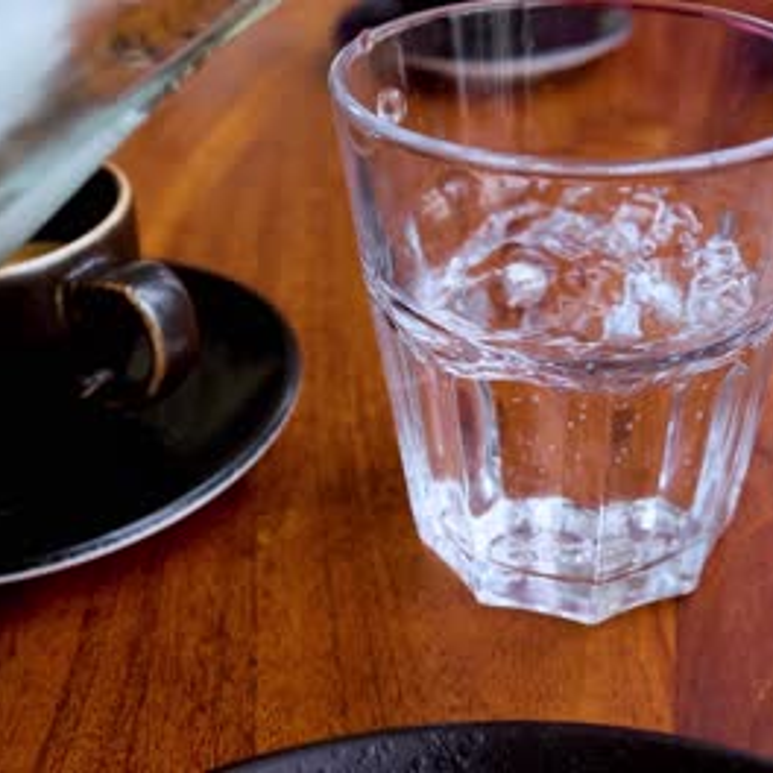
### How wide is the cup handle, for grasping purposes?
24 mm.

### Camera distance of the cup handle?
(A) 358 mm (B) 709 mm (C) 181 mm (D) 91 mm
A

